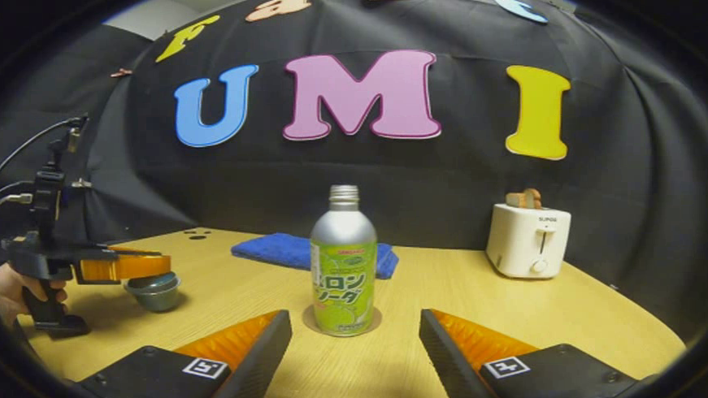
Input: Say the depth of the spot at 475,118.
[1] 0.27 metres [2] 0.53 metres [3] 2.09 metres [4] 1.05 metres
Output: [2]
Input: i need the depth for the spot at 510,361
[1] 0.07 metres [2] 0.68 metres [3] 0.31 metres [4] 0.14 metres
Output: [1]
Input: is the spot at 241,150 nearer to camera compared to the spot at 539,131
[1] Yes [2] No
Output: [2]
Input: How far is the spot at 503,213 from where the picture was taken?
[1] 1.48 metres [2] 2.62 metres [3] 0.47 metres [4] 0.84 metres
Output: [3]
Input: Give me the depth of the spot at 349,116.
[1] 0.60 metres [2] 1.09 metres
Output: [1]
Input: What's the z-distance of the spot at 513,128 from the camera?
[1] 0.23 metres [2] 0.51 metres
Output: [2]
